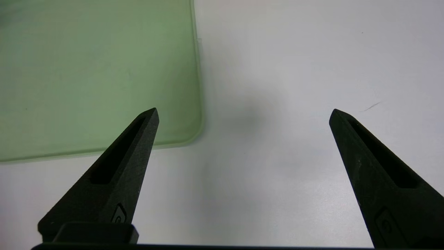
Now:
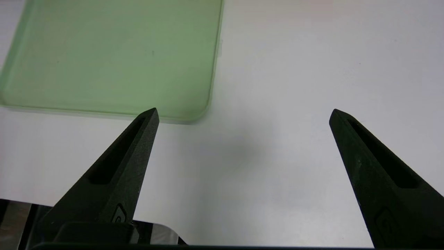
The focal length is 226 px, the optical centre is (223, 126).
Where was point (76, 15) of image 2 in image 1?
[34, 45]
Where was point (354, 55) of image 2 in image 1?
[359, 24]
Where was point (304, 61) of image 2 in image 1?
[300, 45]
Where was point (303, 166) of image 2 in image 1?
[320, 168]
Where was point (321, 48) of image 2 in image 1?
[317, 24]
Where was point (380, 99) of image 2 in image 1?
[399, 73]
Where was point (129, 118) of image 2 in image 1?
hidden
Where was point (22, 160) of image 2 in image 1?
[31, 214]
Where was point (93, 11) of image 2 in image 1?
[51, 36]
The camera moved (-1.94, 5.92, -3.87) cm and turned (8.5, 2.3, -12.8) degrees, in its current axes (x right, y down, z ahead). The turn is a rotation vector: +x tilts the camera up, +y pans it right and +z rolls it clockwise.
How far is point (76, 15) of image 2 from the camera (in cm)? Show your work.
In image 1: (34, 45)
Lens distortion: small
With the camera's turn undone = (34, 45) rotated by (-8.5, -2.3, 12.8) degrees = (48, 40)
Shift in x = 48 - 76 = -28 px
Pixels from centre = 48 - 223 = -175 px
Depth = (focal length * move right - pixels from centre * move ahead) / shift = (226 * (-1.94) - (-175) * (-3.87)) / (-28) = (-438.44 - 677.25) / (-28) = -1115.69 / (-28) = 39.8 cm
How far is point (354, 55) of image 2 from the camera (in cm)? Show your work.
In image 1: (359, 24)
Lens distortion: small
With the camera's turn undone = (359, 24) rotated by (-8.5, -2.3, 12.8) degrees = (356, 93)
Shift in y = 93 - 55 = 38 px
Pixels from centre = 93 - 126 = -33 px
Depth = (focal length * move down - pixels from centre * move ahead) / shift = (226 * 5.92 - (-33) * (-3.87)) / 38 = (1337.92 - 127.71) / 38 = 1210.21 / 38 = 31.8 cm
